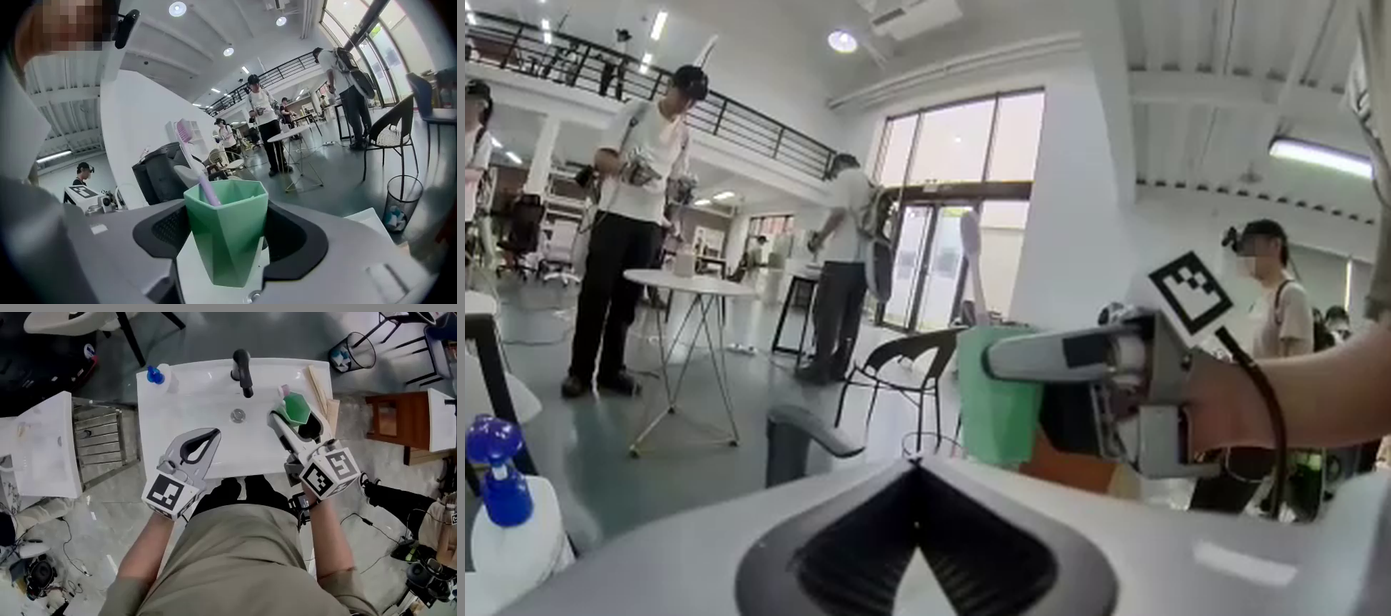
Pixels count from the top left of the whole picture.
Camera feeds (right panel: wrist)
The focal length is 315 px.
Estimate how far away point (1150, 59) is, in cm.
136.4
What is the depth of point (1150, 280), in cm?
18.4
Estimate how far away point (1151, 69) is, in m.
1.42
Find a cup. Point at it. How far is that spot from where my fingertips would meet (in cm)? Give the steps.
Where the fingertips would meet: at (927, 454), depth ≈ 11.0 cm
Cup: at (996, 395), depth ≈ 20.4 cm
Forward = object depth − fingertip depth = 20.4 − 11.0 = 9.4 cm
Right of the fingertips ≈ 5.4 cm
Down from the fingertips ≈ 0.4 cm
Straight-line distance = √(forward² + right² + down²) = √(9.4² + 5.4² + 0.4²) = 10.8 cm
